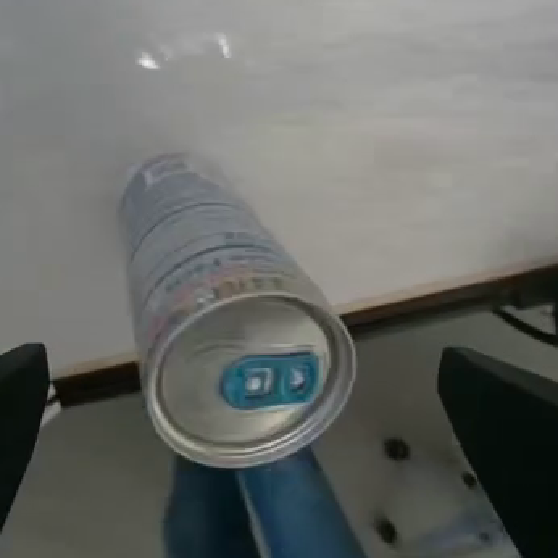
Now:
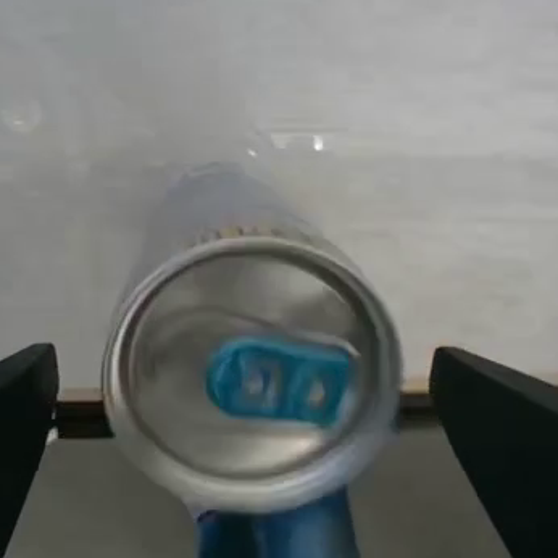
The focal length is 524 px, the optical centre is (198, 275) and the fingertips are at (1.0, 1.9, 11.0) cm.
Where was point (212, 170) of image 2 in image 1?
[164, 167]
